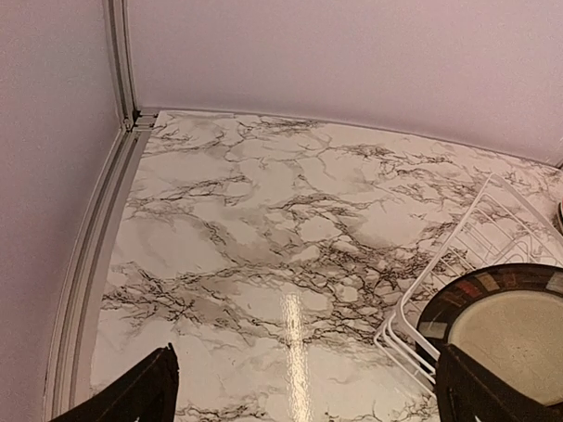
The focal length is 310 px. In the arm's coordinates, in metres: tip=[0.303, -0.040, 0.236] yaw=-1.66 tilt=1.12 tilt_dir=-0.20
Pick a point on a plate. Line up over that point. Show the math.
Plate: pixel (520, 319)
Going straight down, the gripper lands at: (258, 402)
Gap right in the picture ≈ 0.205 m
Gap up in the picture ≈ 0.038 m
Picture right, in the arm's axes = (cos(yaw), sin(yaw)) = (cos(-1.66), sin(-1.66)) = (-0.089, -0.996)
Picture up, in the arm's axes = (-sin(yaw), cos(yaw)) = (0.996, -0.089)
Move = gap right · picture right + gap up · picture up = 0.205 · (-0.089, -0.996) + 0.038 · (0.996, -0.089) = (0.020, -0.208) m
Goal = tip + move = (0.303, -0.040) + (0.020, -0.208) = (0.323, -0.248) m
Length of the move = √(0.020² + (-0.208)²) = 0.209 m
Already lined up (within 0.02 m)? 0.209 ≥ 0.02, so no
